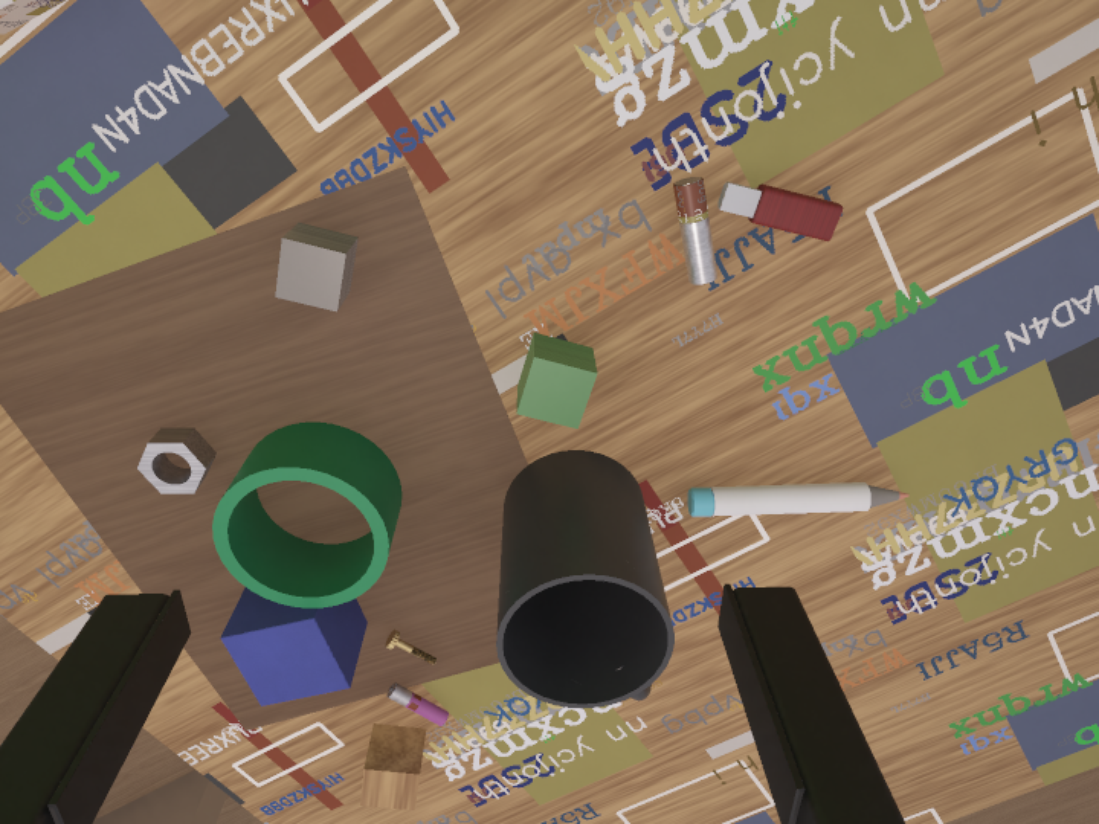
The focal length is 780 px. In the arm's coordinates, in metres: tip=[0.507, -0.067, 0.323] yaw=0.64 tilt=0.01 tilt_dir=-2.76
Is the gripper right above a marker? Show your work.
Marker: at (788, 499)
Going straight down, the gripper lands at: (506, 204)
Error right in the image ≈ 0.160 m
Error up in the image ≈ -0.162 m
Image right, in the arm's axes = (cos(yaw), sin(yaw)) = (cos(0.64), sin(0.64)) = (0.802, 0.597)
Image up, in the arm's axes = (-sin(yaw), cos(yaw)) = (-0.597, 0.802)
Move = error right × image right + error up × image up = 0.160 × (0.802, 0.597) + (-0.162) × (-0.597, 0.802) = (0.225, -0.034) m
Goal = tip + move = (0.507, -0.067) + (0.225, -0.034) = (0.732, -0.101) m
Length of the move = √(0.225² + (-0.034)²) = 0.228 m
Lined up (within 0.02 m)? 0.228 ≥ 0.02, so no
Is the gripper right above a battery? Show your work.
Battery: at (695, 231)
Going straight down, the gripper lands at: (506, 204)
Error right in the image ≈ 0.091 m
Error up in the image ≈ -0.009 m
Image right, in the arm's axes = (cos(yaw), sin(yaw)) = (cos(0.64), sin(0.64)) = (0.802, 0.597)
Image up, in the arm's axes = (-sin(yaw), cos(yaw)) = (-0.597, 0.802)
Move = error right × image right + error up × image up = 0.091 × (0.802, 0.597) + (-0.009) × (-0.597, 0.802) = (0.078, 0.047) m
Goal = tip + move = (0.507, -0.067) + (0.078, 0.047) = (0.585, -0.020) m
Length of the move = √(0.078² + 0.047²) = 0.091 m
Lined up (within 0.02 m)? 0.091 ≥ 0.02, so no
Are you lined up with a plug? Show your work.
Plug: at (782, 209)
Going straight down, the gripper lands at: (506, 204)
Error right in the image ≈ 0.133 m
Error up in the image ≈ 0.001 m
Image right, in the arm's axes = (cos(yaw), sin(yaw)) = (cos(0.64), sin(0.64)) = (0.802, 0.597)
Image up, in the arm's axes = (-sin(yaw), cos(yaw)) = (-0.597, 0.802)
Move = error right × image right + error up × image up = 0.133 × (0.802, 0.597) + 0.001 × (-0.597, 0.802) = (0.106, 0.080) m
Goal = tip + move = (0.507, -0.067) + (0.106, 0.080) = (0.613, 0.013) m
Length of the move = √(0.106² + 0.080²) = 0.133 m
Lined up (within 0.02 m)? 0.133 ≥ 0.02, so no
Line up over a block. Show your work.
Block: at (556, 380)
Going straight down, the gripper lands at: (506, 204)
Error right in the image ≈ 0.025 m
Error up in the image ≈ -0.080 m
Image right, in the arm's axes = (cos(yaw), sin(yaw)) = (cos(0.64), sin(0.64)) = (0.802, 0.597)
Image up, in the arm's axes = (-sin(yaw), cos(yaw)) = (-0.597, 0.802)
Move = error right × image right + error up × image up = 0.025 × (0.802, 0.597) + (-0.080) × (-0.597, 0.802) = (0.068, -0.049) m
Goal = tip + move = (0.507, -0.067) + (0.068, -0.049) = (0.575, -0.116) m
Length of the move = √(0.068² + (-0.049)²) = 0.084 m
Already lined up (within 0.02 m)? 0.084 ≥ 0.02, so no
